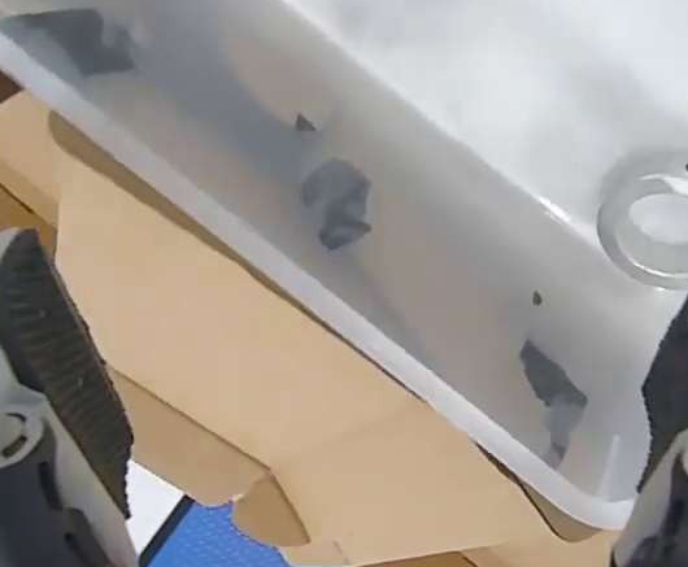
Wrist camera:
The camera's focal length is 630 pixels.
How far away does pixel (x=57, y=343) sit from the point where this was shot? Answer in a sentence.
Answer:
The distance between the camera and pixel (x=57, y=343) comes out to 3.9 inches.
What is the depth value of pixel (x=204, y=541)? Answer in a sentence.
Answer:
From the viewpoint of this photo, pixel (x=204, y=541) is 102.7 inches away.
Find the distance between pixel (x=48, y=498) and pixel (x=345, y=483). Tell me briefly.
Answer:
The distance from pixel (x=48, y=498) to pixel (x=345, y=483) is 13.8 inches.
